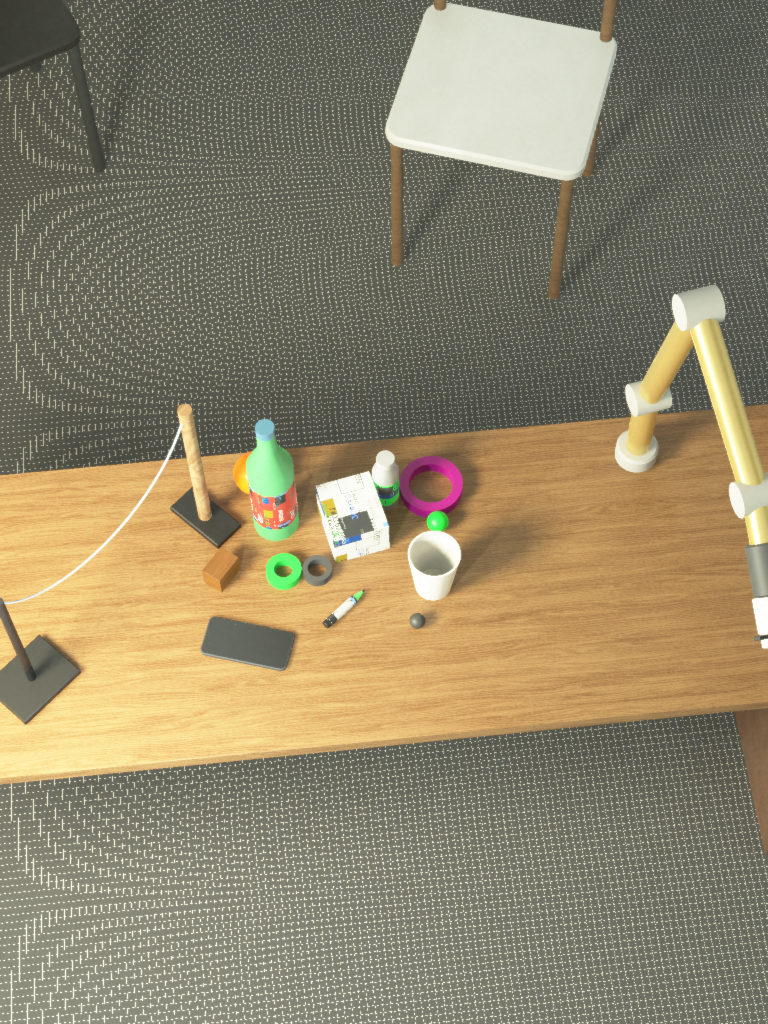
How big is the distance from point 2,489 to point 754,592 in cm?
128.7

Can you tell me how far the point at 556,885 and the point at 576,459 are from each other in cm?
93.3

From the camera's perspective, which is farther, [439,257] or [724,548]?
[439,257]

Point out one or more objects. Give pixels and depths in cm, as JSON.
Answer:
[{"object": "box", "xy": [352, 517], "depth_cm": 295.2}, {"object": "bottle", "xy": [386, 479], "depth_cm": 296.2}]

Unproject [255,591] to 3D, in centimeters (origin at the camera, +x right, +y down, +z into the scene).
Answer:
(-21.3, 13.2, 297.5)

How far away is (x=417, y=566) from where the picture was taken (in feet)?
9.701

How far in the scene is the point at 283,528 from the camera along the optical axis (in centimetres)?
298.9

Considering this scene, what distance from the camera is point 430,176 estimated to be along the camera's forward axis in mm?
4399

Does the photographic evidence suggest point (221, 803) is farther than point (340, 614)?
Yes

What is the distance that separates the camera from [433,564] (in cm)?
297.8

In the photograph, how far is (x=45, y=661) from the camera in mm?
2900

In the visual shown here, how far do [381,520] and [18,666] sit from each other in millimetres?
633

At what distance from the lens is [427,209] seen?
434.9 cm

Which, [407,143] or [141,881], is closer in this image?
[141,881]

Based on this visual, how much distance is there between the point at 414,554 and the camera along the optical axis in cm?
292.2

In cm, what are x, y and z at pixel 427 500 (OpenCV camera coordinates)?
(7.4, -2.0, 305.7)

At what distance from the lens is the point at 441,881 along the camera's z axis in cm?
353.6

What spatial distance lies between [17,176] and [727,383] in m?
2.388
